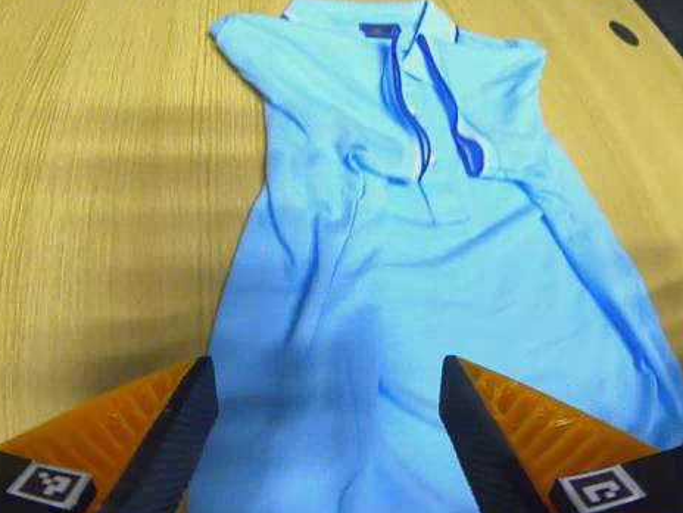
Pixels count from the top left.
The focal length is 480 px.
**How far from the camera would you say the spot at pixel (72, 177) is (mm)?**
272 mm

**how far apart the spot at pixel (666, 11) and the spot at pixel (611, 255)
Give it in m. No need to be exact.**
0.67 m

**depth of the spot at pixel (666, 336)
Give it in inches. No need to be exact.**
13 in

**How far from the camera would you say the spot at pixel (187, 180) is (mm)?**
293 mm

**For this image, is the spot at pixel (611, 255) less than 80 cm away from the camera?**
Yep

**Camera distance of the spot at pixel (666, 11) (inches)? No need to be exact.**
23 in

